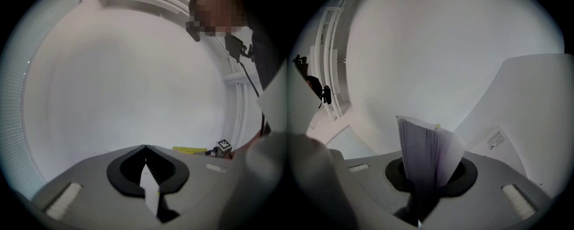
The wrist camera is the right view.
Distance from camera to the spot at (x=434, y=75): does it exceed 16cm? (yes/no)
Yes

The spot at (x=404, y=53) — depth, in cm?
Roughly 30.9cm from the viewpoint.

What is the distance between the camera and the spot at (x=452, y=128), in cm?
Roughly 49.3cm from the viewpoint.

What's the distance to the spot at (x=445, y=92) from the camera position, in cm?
It's roughly 37.4cm from the lens.

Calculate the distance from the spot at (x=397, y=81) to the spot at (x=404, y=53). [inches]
roughly 7.6in

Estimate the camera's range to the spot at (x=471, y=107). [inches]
About 14.7in from the camera.

